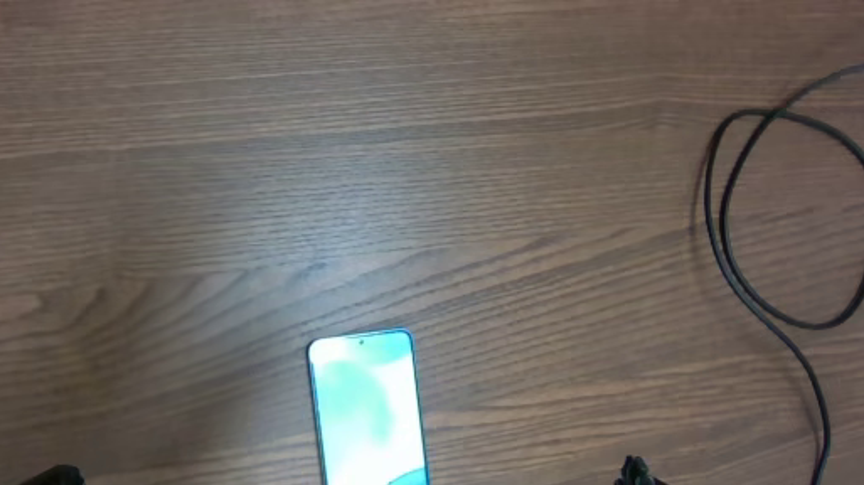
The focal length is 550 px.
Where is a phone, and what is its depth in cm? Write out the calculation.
Position in the image: (376, 477)
Edges: (321, 451), (423, 439)
Size in the image = sqrt((423 - 321)**2 + (451 - 439)**2) = 103 px
Physical size ~ 7.4 cm
Depth = focal length * physical size / size in the image = 550 * 7.4 / 103 = 39.5 cm
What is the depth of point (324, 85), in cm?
39.6
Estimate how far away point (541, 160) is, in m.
0.431
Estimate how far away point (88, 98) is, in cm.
36.2
